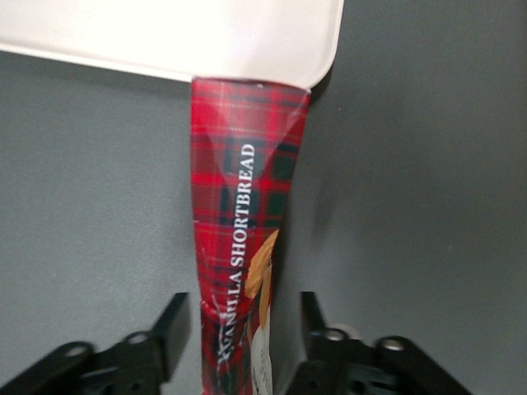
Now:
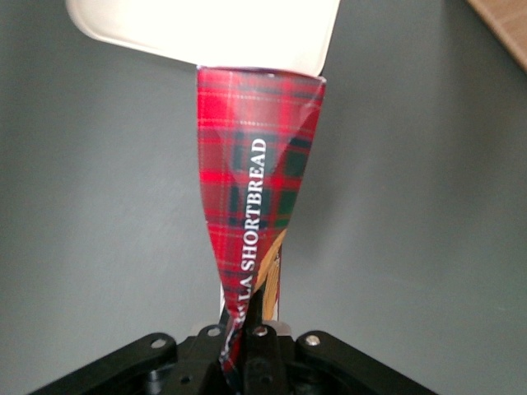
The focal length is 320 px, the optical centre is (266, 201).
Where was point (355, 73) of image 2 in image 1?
[389, 63]
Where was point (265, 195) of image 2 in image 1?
moved
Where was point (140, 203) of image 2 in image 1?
[34, 323]
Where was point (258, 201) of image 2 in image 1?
moved
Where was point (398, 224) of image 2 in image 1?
[482, 304]
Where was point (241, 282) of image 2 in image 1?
moved
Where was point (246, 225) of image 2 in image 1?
moved
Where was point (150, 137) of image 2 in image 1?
[40, 205]
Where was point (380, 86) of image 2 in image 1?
[432, 81]
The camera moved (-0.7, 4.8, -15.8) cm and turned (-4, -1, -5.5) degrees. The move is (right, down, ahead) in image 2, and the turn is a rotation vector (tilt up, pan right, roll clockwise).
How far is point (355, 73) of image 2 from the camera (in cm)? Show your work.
Same point in image 1: (389, 63)
Lens distortion: small
With the camera's turn undone = (389, 63) rotated by (4, 1, 5.5) degrees = (414, 48)
Parallax in x = 414 - 355 = 59 px
Pixels from centre = 414 - 266 = 148 px
Depth = (focal length * move right - pixels from centre * move ahead) / parallax = (320 * (-0.7) - 148 * (-15.8)) / 59 = (-224 - (-2338.4)) / 59 = 2114.4 / 59 = 35.8 cm
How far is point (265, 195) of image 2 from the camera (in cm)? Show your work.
Same point in image 1: it moved, so can't triangulate
Estimated depth ≈ 10.2 cm
